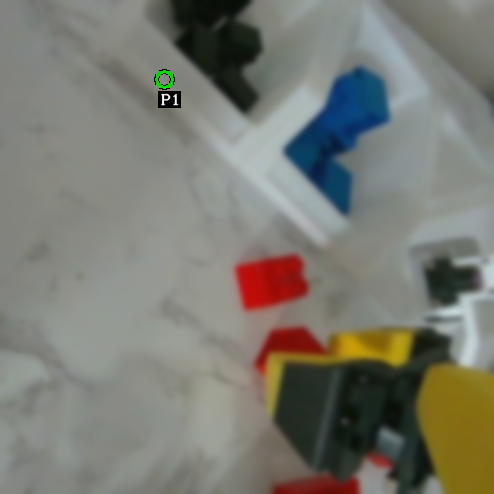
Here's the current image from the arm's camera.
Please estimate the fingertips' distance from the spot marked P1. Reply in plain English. roughly 8.7 inches
